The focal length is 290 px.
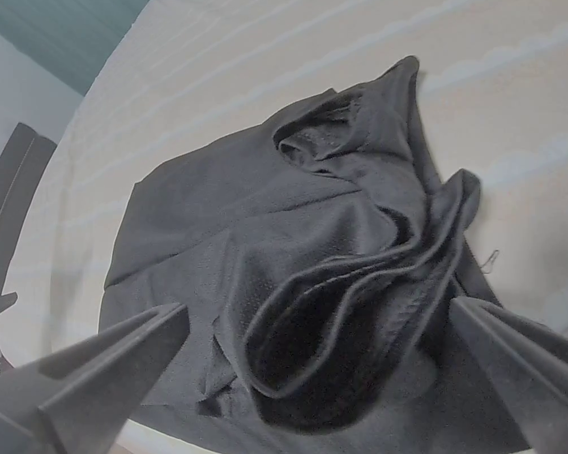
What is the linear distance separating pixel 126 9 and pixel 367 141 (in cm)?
197.8

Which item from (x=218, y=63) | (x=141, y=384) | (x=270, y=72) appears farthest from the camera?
(x=218, y=63)

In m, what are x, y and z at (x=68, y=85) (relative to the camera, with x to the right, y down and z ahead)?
(-1.738, -1.014, 1.854)

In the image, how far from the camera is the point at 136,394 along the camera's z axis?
0.243ft

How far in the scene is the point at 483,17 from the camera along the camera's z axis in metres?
0.151

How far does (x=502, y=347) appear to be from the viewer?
6.5 centimetres

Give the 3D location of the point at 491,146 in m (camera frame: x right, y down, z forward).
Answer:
(0.113, -0.040, 0.133)

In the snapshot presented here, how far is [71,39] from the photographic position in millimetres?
1490

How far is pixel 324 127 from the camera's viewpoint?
0.580ft

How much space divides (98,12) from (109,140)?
1662 mm

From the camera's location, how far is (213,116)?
11.48 inches

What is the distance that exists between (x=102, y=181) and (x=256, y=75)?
11.42 inches

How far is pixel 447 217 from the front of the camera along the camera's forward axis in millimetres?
120

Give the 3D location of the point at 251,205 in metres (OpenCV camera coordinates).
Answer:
(-0.021, -0.013, 0.183)

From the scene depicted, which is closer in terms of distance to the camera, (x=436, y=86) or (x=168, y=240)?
(x=436, y=86)

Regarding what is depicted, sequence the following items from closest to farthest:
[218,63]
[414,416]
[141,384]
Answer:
[141,384]
[414,416]
[218,63]

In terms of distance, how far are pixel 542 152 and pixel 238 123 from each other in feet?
0.787

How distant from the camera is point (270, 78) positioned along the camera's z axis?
0.260m

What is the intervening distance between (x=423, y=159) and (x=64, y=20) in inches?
90.15

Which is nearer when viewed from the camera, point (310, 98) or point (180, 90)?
point (310, 98)

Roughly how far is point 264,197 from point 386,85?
0.104 meters

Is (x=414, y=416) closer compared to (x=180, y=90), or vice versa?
(x=414, y=416)

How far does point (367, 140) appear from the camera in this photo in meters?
0.150
